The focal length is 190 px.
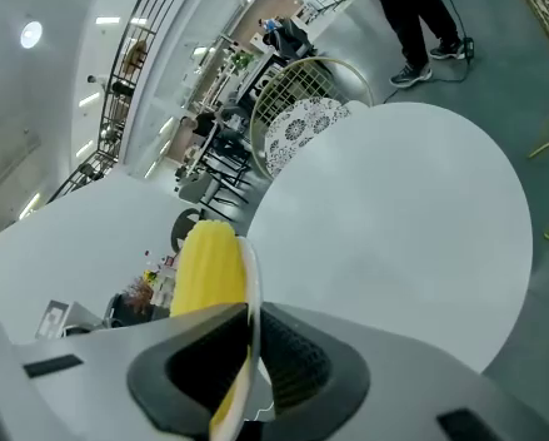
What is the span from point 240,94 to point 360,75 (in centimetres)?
155.3

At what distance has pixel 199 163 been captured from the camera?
2.655m

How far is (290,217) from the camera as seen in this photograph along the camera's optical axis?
39.6 centimetres

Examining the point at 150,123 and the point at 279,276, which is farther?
the point at 150,123

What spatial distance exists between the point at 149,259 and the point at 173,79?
4.632m

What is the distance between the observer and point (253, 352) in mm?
101

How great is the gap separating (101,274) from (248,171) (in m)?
2.610

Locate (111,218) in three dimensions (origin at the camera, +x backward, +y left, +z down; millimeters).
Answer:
(-2449, 2632, -15)

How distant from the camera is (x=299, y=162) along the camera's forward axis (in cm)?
43.6

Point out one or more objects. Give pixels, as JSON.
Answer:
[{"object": "plate", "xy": [253, 287]}, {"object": "corn", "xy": [203, 267]}]

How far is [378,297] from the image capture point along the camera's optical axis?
0.198 m

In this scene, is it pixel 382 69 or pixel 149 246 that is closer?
pixel 382 69

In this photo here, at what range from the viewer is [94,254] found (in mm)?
1964

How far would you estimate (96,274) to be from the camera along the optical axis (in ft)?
6.077

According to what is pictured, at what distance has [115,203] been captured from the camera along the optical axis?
2.653 meters

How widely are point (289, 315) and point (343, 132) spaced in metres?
0.366

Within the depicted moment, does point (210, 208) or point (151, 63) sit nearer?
point (210, 208)

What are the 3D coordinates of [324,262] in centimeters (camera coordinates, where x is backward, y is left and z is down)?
(-28.5, -7.7, 6.4)
